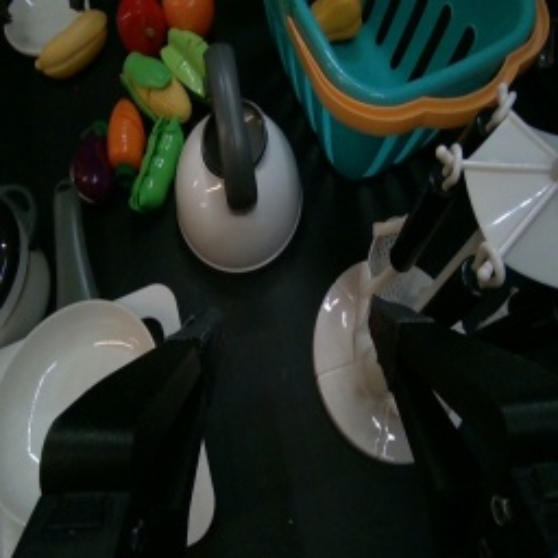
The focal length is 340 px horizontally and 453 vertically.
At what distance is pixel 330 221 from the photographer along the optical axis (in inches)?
13.61

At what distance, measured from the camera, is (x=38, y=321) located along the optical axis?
0.977ft

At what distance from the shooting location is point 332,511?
261 millimetres

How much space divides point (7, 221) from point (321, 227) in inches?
10.67

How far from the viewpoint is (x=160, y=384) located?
8.8cm

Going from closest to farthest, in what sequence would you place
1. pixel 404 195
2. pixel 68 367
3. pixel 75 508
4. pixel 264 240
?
1. pixel 75 508
2. pixel 68 367
3. pixel 264 240
4. pixel 404 195

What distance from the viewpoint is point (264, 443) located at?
0.276 meters

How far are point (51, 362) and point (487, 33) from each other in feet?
1.373

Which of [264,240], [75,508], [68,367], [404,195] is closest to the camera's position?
[75,508]

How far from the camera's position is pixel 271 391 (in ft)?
0.951

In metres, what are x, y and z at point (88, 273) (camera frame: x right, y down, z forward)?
(-0.157, -0.002, 0.278)

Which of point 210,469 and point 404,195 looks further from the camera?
point 404,195

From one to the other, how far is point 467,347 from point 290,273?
235 millimetres

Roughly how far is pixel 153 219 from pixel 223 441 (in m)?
0.176

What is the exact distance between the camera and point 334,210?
350 mm

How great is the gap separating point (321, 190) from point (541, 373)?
0.290 m

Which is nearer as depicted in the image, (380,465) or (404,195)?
(380,465)

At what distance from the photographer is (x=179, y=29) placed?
0.381 m

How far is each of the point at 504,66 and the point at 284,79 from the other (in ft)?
0.750

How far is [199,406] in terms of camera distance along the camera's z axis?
118mm

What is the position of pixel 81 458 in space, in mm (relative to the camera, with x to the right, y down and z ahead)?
(-41, 28, 70)

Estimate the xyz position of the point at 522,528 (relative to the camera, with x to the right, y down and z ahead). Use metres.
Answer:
(0.048, 0.037, 0.067)

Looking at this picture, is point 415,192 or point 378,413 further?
point 415,192
